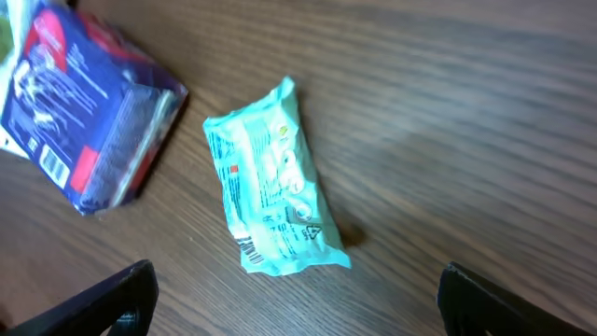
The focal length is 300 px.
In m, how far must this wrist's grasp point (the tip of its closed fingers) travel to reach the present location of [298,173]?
0.103

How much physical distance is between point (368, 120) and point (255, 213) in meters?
0.096

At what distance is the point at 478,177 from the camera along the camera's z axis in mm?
175

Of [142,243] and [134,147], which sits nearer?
[134,147]

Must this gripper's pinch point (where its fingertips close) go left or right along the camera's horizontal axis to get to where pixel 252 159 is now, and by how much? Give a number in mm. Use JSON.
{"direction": "left", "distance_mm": 29}

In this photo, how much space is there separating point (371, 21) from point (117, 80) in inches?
6.82

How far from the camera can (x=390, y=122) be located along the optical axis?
0.193 metres

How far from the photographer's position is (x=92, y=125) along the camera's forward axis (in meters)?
0.211

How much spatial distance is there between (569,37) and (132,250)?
0.353m

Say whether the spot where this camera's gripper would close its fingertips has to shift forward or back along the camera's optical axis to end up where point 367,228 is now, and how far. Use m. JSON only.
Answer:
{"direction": "forward", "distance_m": 0.106}

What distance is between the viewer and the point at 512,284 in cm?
17.1

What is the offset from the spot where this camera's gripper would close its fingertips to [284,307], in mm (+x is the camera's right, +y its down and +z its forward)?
(-9, 71, 131)

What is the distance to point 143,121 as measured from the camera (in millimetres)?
220

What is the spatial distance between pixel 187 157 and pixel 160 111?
45 mm

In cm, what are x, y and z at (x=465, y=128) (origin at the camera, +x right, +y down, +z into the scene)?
(10.0, -2.3, 17.7)

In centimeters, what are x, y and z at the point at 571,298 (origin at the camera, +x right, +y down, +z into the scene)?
(14.8, 7.1, 16.1)

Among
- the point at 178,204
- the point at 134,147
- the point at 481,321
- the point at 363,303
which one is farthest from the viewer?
the point at 178,204

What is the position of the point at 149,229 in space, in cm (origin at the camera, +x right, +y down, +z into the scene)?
(-13.2, 5.7, 27.3)

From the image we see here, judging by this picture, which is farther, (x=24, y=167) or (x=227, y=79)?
(x=24, y=167)

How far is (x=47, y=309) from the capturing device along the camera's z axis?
0.334 metres

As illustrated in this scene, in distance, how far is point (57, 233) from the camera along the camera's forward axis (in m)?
0.323

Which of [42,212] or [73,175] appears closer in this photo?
[73,175]

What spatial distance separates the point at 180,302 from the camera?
0.864 ft

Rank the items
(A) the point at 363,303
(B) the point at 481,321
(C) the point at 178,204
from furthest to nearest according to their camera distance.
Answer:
(C) the point at 178,204 → (A) the point at 363,303 → (B) the point at 481,321

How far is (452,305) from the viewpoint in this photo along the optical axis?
8.6 cm

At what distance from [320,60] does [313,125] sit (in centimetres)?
4.5

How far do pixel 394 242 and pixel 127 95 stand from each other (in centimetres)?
20.2
